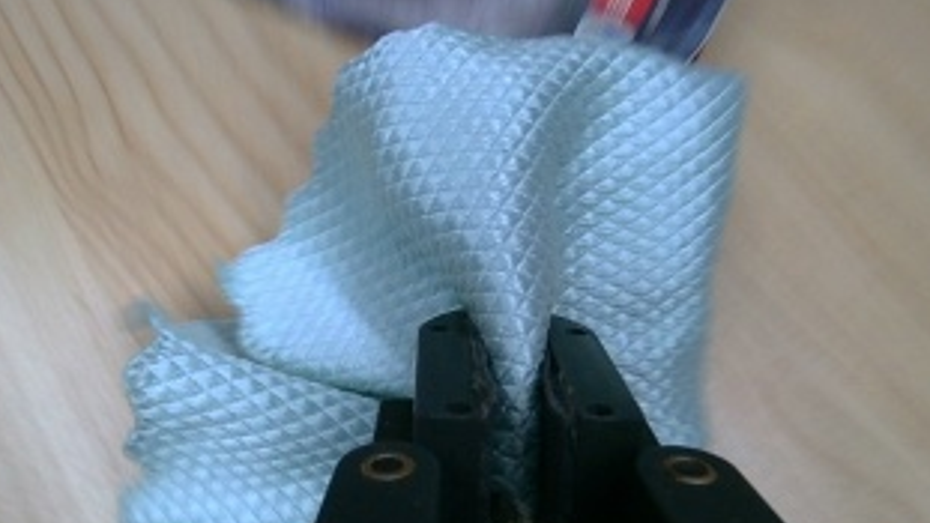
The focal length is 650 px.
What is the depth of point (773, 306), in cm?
15.1
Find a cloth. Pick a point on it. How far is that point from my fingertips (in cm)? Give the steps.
Where the fingertips would meet: at (498, 384), depth ~ 11.2 cm
Cloth: at (533, 183), depth ~ 9.0 cm
Forward = object depth - fingertip depth = 9.0 - 11.2 = -2.2 cm
Right of the fingertips ~ 0.3 cm
Down from the fingertips ~ -2.9 cm
Straight-line distance = sqrt(forward**2 + right**2 + down**2) = sqrt((-2.2)**2 + 0.3**2 + (-2.9)**2) = 3.7 cm
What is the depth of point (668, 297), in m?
0.104
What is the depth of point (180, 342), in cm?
10.5
